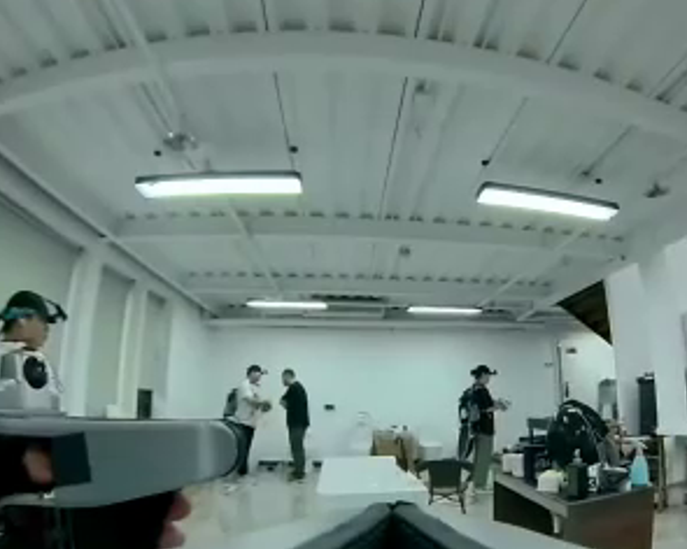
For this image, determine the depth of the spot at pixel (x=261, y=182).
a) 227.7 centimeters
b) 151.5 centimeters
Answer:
a) 227.7 centimeters
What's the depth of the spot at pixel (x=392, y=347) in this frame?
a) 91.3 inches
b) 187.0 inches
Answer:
b) 187.0 inches
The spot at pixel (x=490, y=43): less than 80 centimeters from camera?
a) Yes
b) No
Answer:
b) No
